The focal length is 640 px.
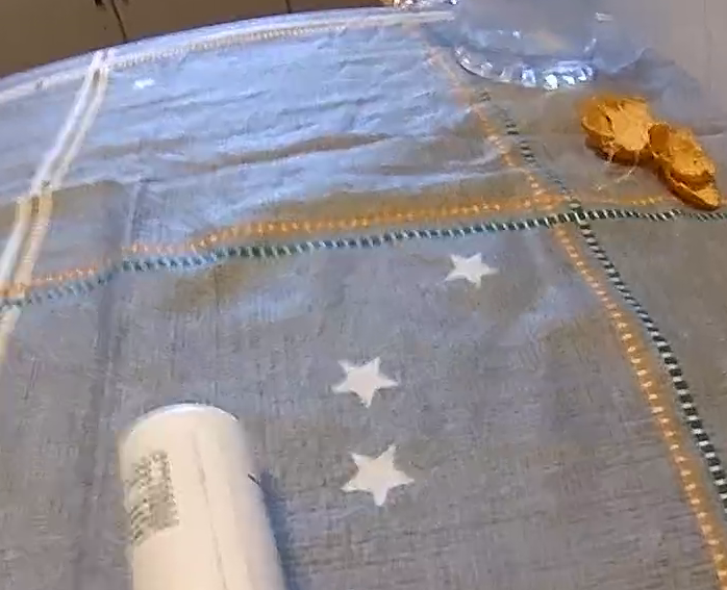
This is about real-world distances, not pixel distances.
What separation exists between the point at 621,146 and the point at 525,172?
0.048 m

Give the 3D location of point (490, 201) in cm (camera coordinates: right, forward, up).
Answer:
(4.7, 23.0, 3.5)

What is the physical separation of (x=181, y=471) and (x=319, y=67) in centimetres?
27.7

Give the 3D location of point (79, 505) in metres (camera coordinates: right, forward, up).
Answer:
(-0.069, 0.139, -0.051)

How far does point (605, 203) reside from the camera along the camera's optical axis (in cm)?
23.0

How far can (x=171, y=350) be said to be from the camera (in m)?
0.178

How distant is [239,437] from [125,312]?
0.084 meters

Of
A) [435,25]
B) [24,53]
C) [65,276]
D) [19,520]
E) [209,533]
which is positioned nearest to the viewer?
[209,533]

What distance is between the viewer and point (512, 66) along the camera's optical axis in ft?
1.050

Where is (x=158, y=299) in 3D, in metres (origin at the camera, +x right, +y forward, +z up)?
(-0.064, 0.196, 0.000)

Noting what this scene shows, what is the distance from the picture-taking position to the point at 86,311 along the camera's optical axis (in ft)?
0.636

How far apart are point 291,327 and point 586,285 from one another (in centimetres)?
9.4

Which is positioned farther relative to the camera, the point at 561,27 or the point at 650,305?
the point at 561,27

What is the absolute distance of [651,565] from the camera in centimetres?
12.6

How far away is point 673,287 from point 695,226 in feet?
0.146

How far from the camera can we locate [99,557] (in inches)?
5.02

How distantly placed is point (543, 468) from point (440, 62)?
253mm

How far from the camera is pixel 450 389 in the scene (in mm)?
164

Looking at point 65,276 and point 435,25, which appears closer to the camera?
point 65,276

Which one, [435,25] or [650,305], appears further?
[435,25]

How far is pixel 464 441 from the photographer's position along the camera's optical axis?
5.99 inches

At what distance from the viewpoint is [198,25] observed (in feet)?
4.292

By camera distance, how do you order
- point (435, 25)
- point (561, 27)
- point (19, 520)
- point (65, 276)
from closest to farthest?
1. point (19, 520)
2. point (65, 276)
3. point (561, 27)
4. point (435, 25)
